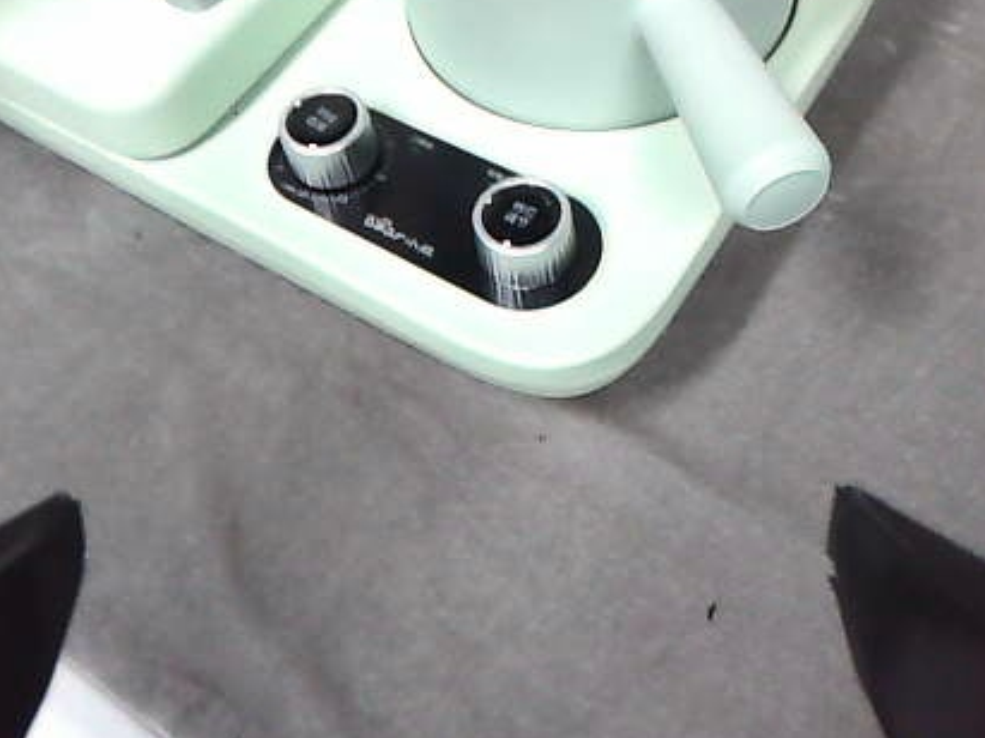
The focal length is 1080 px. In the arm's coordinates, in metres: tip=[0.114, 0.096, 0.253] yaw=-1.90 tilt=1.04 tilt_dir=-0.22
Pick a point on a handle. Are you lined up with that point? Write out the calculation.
Handle: pixel (763, 156)
Spot straight below the gripper: below the image
Offset right in the image: about 0.063 m
Offset up in the image: about 0.152 m
Image right, in the arm's axes = (cos(yaw), sin(yaw)) = (cos(-1.90), sin(-1.90)) = (-0.323, -0.946)
Image up, in the arm's axes = (-sin(yaw), cos(yaw)) = (0.946, -0.323)
Move = offset right * image right + offset up * image up = 0.063 * (-0.323, -0.946) + 0.152 * (0.946, -0.323) = (0.123, -0.109) m
Goal = tip + move = (0.114, 0.096) + (0.123, -0.109) = (0.237, -0.013) m
Distance to move = sqrt(0.123^2 + (-0.109)^2) = 0.164 m
Lined up (within 0.02 m)? 0.164 >= 0.02, so no
